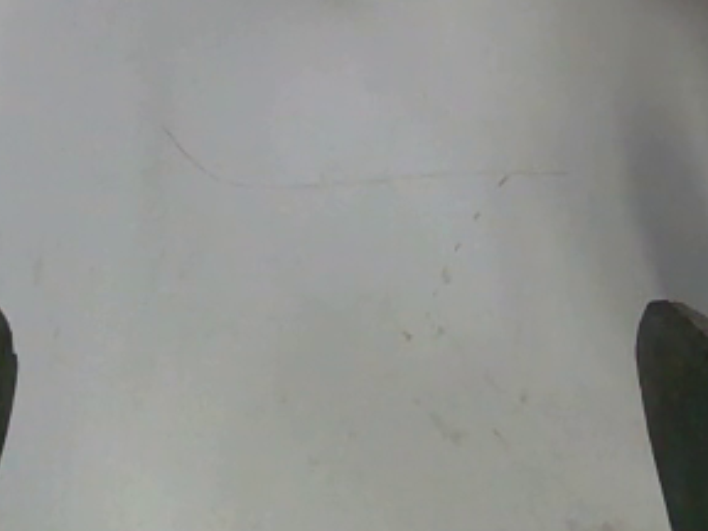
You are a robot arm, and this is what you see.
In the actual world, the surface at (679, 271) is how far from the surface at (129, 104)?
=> 9.1 inches
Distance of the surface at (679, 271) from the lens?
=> 16.4 inches
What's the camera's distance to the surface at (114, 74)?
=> 17.1 inches
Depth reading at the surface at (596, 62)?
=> 17.6 inches
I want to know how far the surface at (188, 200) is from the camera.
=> 16.4 inches
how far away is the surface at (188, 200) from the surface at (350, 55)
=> 3.7 inches
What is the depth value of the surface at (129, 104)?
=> 16.9 inches
